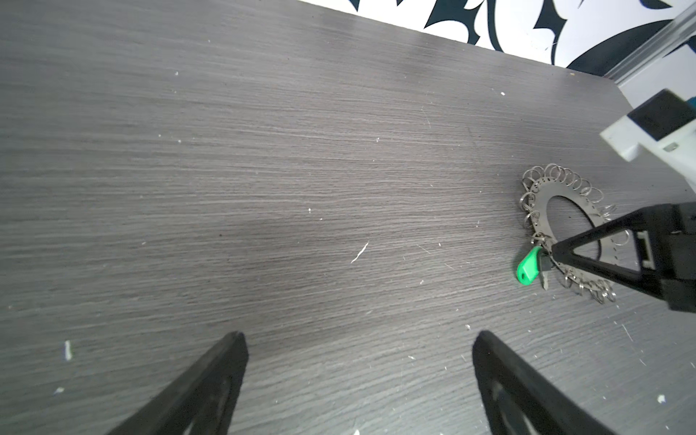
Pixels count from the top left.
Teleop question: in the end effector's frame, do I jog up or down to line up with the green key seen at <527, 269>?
In the gripper frame, pointing straight at the green key seen at <527, 269> requires the gripper to move down.
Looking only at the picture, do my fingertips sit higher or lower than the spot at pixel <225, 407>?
The fingertips are higher in the picture.
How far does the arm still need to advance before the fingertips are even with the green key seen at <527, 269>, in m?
The green key seen at <527, 269> is 0.134 metres ahead.
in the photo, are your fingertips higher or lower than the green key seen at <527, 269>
In the photo, the fingertips appear lower than the green key seen at <527, 269>.
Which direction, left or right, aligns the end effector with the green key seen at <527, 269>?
Right, no doubt.
